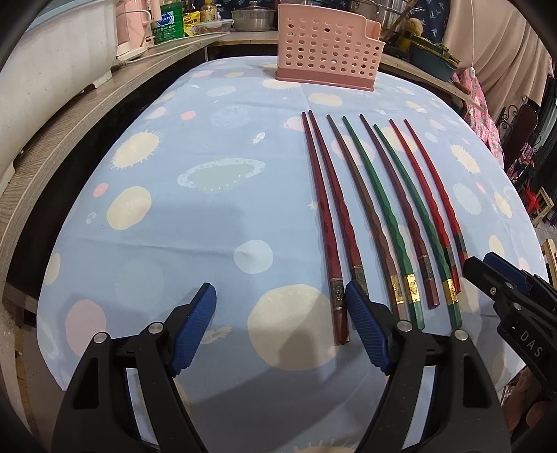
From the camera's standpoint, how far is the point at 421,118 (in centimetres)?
27.4

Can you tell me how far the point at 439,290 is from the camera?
0.12 metres

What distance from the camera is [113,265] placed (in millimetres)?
122

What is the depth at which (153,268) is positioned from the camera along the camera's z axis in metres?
0.12

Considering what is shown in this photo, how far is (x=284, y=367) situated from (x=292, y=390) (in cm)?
1.5

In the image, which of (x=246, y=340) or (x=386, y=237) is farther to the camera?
(x=386, y=237)

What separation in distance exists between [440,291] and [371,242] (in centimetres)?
6.9

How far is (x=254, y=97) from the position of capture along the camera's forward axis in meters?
0.26

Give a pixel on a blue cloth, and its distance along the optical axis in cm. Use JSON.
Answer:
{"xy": [194, 216], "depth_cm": 14.8}

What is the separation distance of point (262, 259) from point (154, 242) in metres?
0.08

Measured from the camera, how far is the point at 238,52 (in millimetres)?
512

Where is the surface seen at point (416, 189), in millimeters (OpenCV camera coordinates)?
(134, -36, 177)

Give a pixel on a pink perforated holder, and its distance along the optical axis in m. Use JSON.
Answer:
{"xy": [326, 45], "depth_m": 0.249}

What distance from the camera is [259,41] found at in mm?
468

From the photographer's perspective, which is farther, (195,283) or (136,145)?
(136,145)

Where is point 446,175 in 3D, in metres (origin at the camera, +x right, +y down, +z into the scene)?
(0.202, -0.060, 0.194)

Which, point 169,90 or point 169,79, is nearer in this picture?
point 169,90

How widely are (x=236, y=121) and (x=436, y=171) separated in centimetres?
23.7

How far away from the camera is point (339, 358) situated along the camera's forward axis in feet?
0.33
